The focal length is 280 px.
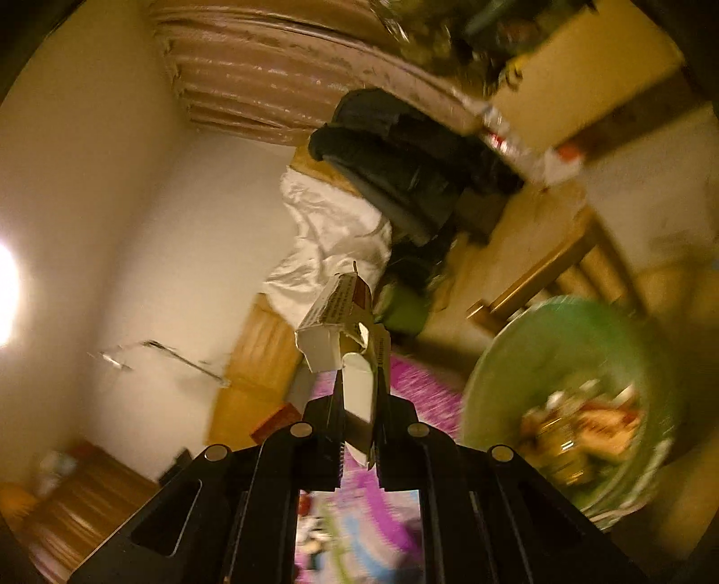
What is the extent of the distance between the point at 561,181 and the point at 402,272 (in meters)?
1.225

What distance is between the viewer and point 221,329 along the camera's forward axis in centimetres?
210.4

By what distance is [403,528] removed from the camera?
12.65 inches

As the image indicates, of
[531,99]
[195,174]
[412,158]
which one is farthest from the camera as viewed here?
[195,174]

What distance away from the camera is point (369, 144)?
101.0 centimetres

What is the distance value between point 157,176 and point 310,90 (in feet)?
5.855

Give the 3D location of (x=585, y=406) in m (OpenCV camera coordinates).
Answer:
(0.285, 0.126, 0.243)

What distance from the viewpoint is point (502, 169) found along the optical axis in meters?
1.182

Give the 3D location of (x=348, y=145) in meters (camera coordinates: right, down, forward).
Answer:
(-0.042, -0.670, 1.019)

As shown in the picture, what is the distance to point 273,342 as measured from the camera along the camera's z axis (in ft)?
7.075

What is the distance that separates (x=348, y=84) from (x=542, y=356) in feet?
4.939

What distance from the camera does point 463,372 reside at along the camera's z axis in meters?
1.141

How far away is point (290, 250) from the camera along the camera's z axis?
7.004ft

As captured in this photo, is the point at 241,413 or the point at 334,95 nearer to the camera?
the point at 334,95

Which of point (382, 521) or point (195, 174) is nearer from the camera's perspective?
point (382, 521)

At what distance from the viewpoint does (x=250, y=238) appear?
2155 mm

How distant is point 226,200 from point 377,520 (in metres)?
2.471
